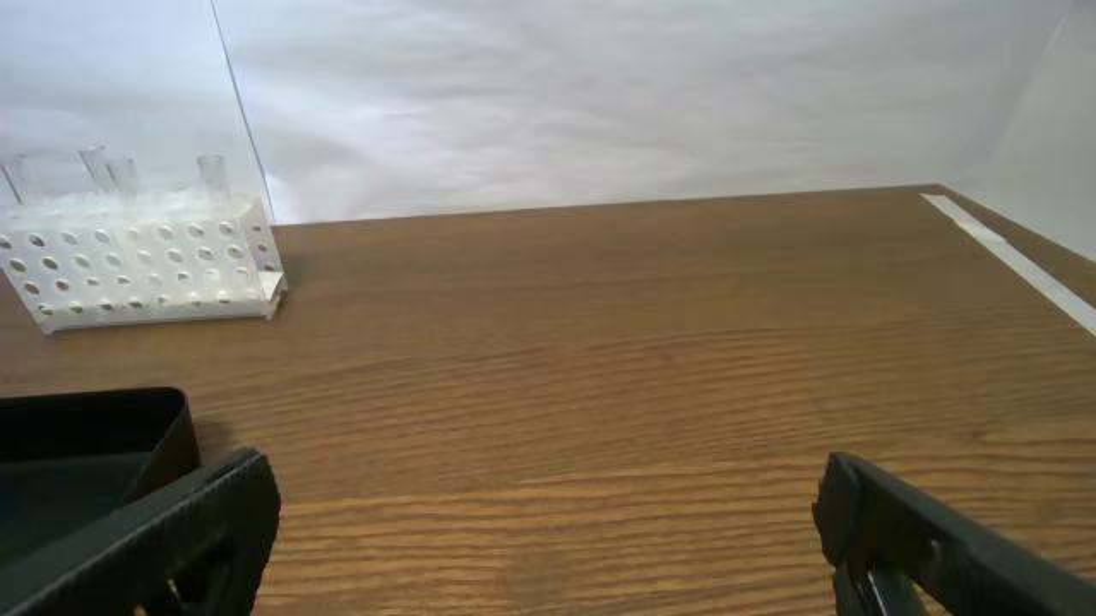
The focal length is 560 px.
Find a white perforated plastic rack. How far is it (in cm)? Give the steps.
Pixel: (124, 257)
Edge pixels: (143, 194), (143, 322)
Size in pixels = 322 − 194 = 128 px
Real size ≈ 10.1 cm
Depth = focal length × real size ÷ size in pixels = 560 × 10.1 ÷ 128 = 44.2 cm
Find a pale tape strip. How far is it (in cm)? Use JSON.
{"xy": [1064, 298], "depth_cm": 45.6}
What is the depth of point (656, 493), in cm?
30.0
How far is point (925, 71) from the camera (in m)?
0.59
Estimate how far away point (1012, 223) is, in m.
0.58
